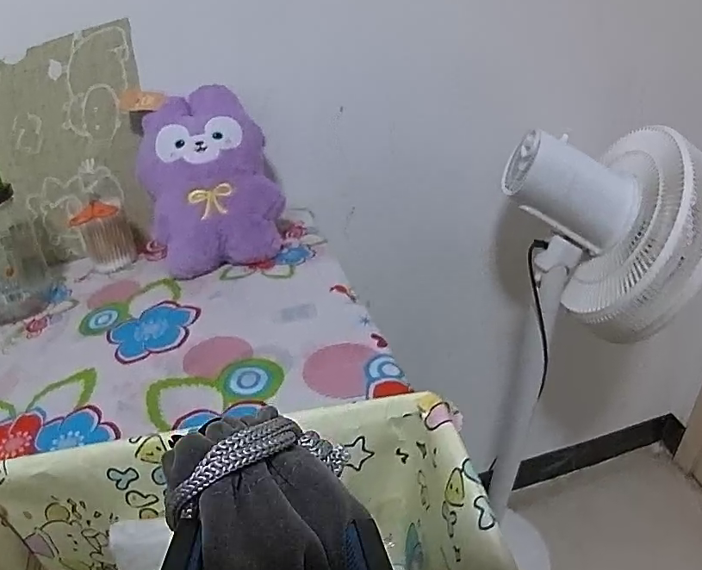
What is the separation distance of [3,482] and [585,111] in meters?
0.82

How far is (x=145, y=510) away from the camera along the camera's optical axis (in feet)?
0.58

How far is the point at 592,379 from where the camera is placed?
3.307ft

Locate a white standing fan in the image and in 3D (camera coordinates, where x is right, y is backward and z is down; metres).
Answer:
[607,226], at (0.303, -0.576, -0.082)

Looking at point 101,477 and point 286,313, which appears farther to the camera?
point 286,313

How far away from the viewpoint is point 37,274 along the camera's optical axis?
49.4 cm

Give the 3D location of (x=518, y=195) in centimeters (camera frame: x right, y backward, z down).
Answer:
(19.4, -59.4, -11.0)

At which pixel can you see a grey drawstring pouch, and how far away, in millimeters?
[263,492], 108 millimeters

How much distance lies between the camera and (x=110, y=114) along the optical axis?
1.846ft

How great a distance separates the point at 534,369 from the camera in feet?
2.37

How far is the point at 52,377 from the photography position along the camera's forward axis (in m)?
0.39

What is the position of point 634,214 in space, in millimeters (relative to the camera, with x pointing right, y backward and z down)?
(334, -563, -98)

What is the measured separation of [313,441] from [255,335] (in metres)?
0.29

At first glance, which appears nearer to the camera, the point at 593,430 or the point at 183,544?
the point at 183,544

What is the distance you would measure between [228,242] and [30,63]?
0.34m

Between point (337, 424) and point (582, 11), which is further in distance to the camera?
point (582, 11)

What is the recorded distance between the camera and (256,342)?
1.322ft

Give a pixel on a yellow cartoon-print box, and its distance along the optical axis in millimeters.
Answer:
[418, 475], 187 millimeters

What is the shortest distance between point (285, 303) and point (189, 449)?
339 mm

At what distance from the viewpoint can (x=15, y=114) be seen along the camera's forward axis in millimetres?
523
